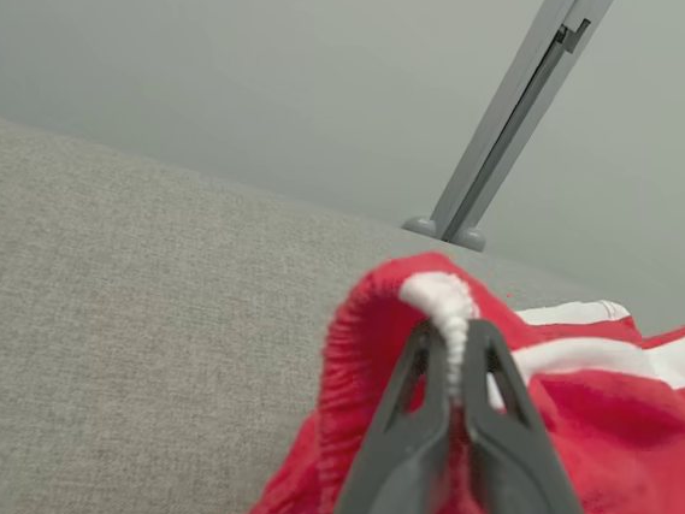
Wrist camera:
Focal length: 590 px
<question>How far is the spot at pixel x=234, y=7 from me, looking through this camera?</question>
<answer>approximately 49.7 cm</answer>
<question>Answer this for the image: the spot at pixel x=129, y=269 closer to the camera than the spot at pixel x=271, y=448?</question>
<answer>nope</answer>
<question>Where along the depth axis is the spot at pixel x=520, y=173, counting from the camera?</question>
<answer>approximately 62.0 cm</answer>
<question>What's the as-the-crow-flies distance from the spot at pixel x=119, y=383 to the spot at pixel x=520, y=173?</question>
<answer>approximately 50.9 cm</answer>
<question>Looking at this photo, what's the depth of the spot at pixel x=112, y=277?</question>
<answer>approximately 24.0 cm</answer>
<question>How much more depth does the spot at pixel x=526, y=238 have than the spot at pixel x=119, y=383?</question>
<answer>approximately 47.3 cm</answer>
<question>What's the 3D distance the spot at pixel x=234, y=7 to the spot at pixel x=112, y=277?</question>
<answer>approximately 33.0 cm</answer>
